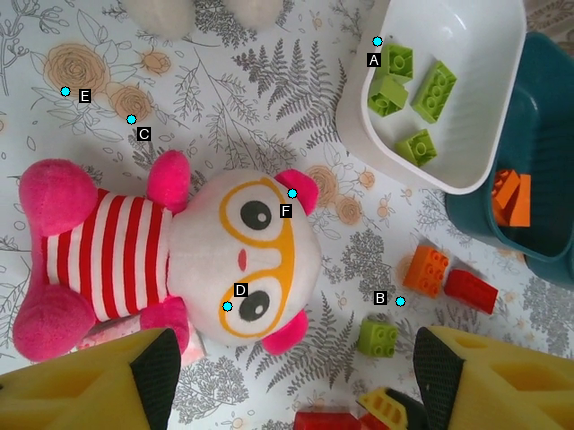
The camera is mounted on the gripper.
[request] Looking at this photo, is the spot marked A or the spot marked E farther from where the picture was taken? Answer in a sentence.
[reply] The spot marked A, it's more distant.
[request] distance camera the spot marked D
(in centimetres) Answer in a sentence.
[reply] The spot marked D sits about 21.8cm away.
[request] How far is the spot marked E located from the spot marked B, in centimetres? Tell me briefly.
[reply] Close to 36.0cm.
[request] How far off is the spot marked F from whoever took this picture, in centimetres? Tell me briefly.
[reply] Close to 26.5cm.
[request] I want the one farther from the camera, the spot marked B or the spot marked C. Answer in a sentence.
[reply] The spot marked B is the farther one.
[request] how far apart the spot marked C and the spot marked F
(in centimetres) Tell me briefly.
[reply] About 13.6cm.
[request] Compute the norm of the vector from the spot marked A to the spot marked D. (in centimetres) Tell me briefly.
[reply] Looks like 24.2cm.
